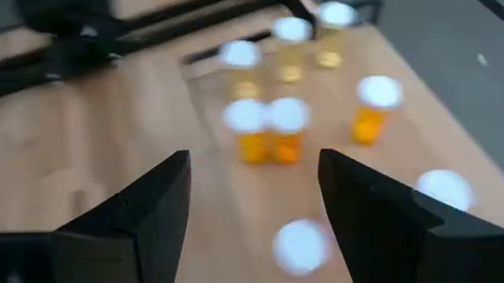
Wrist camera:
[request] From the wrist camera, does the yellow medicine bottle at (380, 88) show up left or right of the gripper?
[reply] right
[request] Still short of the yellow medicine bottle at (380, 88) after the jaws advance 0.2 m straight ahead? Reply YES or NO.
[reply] NO.
